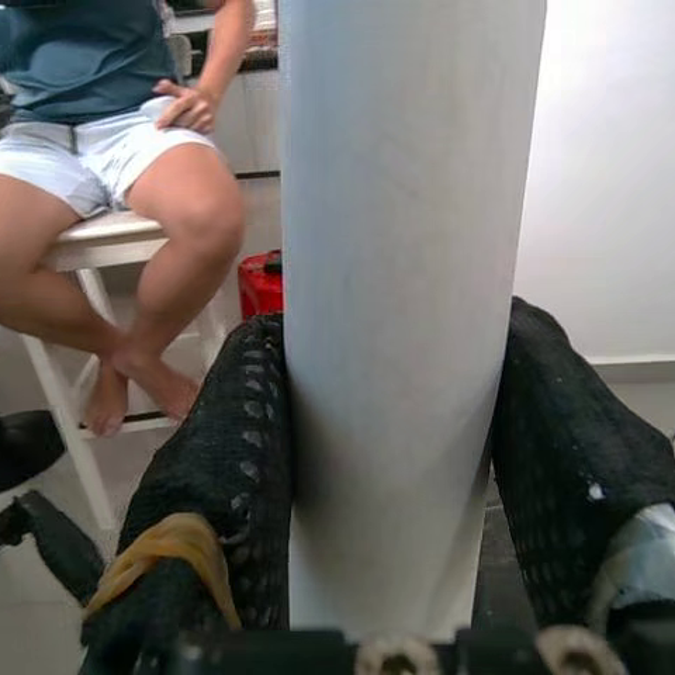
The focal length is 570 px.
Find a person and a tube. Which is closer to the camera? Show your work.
Person: pixel (97, 128), depth ≈ 95.8 cm
Tube: pixel (404, 280), depth ≈ 6.6 cm
Comparison: 6.6 < 95.8
Closer: tube
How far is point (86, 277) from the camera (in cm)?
104.6
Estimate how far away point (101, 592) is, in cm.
6.1
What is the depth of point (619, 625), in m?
0.066
